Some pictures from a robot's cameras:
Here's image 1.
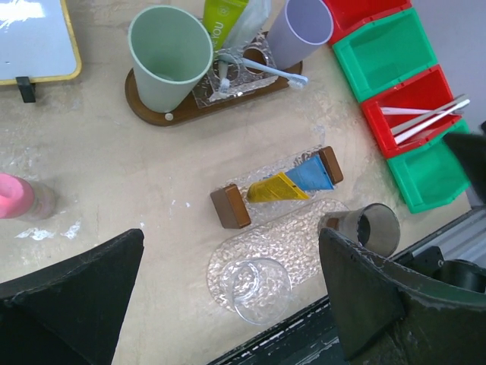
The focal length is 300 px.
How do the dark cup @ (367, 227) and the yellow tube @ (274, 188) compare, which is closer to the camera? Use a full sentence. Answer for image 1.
Between the dark cup @ (367, 227) and the yellow tube @ (274, 188), the one closer to the camera is the yellow tube.
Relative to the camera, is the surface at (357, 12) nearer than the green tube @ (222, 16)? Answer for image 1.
no
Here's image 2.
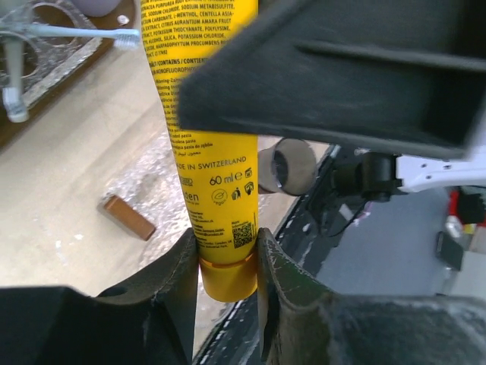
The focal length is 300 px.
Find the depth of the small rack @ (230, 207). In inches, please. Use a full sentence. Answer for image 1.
The depth of the small rack @ (230, 207) is 15.6 inches.
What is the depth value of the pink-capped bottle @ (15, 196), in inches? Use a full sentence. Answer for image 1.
From where the picture was taken, the pink-capped bottle @ (15, 196) is about 10.4 inches away.
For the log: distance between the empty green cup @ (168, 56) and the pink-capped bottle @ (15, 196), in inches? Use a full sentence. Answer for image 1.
The 3D distance between the empty green cup @ (168, 56) and the pink-capped bottle @ (15, 196) comes to 9.5 inches.
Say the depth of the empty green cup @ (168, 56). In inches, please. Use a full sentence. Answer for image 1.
Along the camera's viewing axis, the empty green cup @ (168, 56) is 15.2 inches out.
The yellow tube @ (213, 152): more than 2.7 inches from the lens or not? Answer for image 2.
yes
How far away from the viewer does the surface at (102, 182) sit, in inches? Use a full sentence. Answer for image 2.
Relative to the camera, the surface at (102, 182) sits at a depth of 14.7 inches.
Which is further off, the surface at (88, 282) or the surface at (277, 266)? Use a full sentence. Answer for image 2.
Out of the surface at (88, 282) and the surface at (277, 266), the one further from the camera is the surface at (88, 282).
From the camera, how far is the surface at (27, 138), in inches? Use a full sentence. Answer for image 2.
The surface at (27, 138) is at a depth of 13.1 inches.
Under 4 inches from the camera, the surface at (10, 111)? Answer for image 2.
no
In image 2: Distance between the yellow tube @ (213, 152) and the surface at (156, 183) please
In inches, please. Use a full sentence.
The direct distance between the yellow tube @ (213, 152) and the surface at (156, 183) works out to 12.6 inches.
